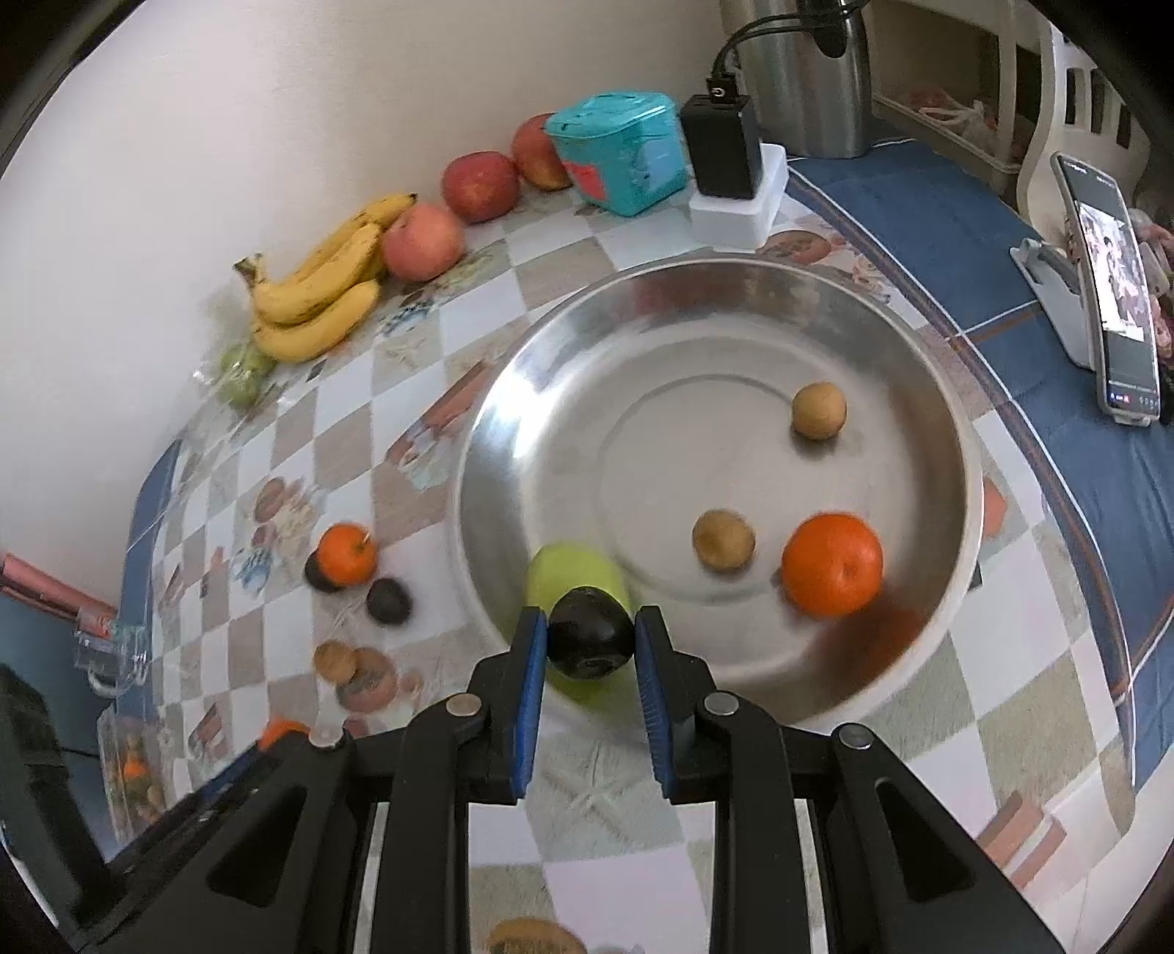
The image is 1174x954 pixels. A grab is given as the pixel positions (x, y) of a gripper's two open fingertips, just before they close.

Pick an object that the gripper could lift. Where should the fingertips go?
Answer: [[343, 604], [374, 514]]

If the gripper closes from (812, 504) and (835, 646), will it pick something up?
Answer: Yes

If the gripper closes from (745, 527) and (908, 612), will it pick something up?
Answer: No

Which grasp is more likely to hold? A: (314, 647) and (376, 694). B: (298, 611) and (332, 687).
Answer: A

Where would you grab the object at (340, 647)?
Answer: [[343, 703], [348, 625]]

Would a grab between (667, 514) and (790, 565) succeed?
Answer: No

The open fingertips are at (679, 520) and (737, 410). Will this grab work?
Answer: No

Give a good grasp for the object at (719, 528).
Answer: [[691, 583], [754, 512]]

